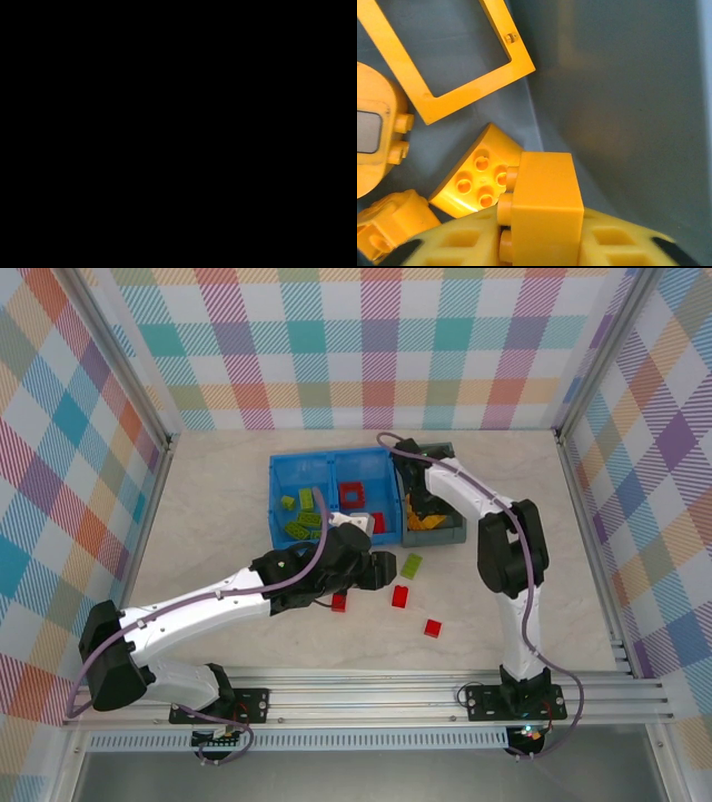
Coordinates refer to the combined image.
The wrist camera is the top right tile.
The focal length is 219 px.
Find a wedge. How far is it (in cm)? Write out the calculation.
Pixel: (476, 177)
Endpoints: (450, 215), (512, 139)
Span in the image = sqrt((512 - 450)**2 + (215 - 139)**2) = 98 px
True span ~ 5.9 cm
Depth = focal length * true span / span in the image = 219 * 5.9 / 98 = 13.2 cm
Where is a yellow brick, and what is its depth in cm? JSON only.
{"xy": [545, 199], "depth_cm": 6.3}
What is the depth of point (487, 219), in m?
0.075
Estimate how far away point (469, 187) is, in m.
0.127
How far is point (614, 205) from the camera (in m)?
0.098
